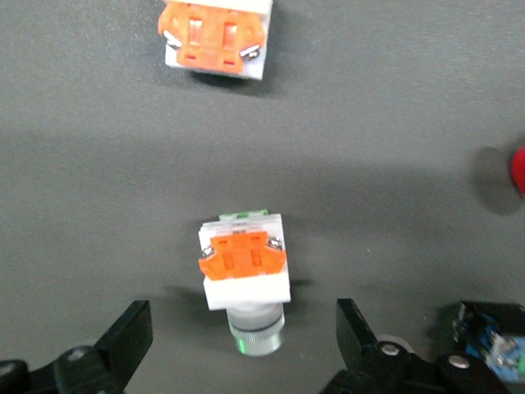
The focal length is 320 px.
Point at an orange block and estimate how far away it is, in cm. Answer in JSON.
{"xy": [243, 254], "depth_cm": 13.8}
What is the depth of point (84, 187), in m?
0.155
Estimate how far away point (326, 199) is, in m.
0.157
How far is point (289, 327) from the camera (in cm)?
17.9
